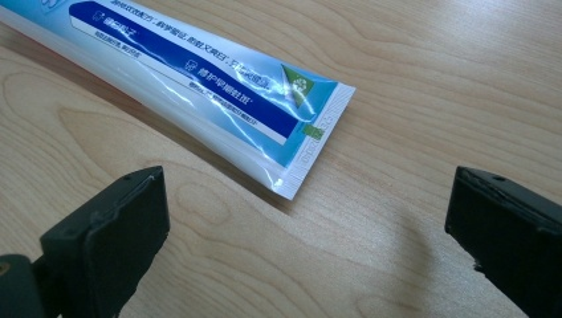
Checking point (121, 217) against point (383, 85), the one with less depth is point (121, 217).
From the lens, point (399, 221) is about 11 centimetres away.
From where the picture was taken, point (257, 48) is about 16 centimetres away.
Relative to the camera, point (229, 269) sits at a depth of 11 centimetres.
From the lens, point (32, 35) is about 14 centimetres away.
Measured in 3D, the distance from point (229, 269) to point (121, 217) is 5 centimetres.
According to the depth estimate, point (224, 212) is 12 centimetres from the camera.
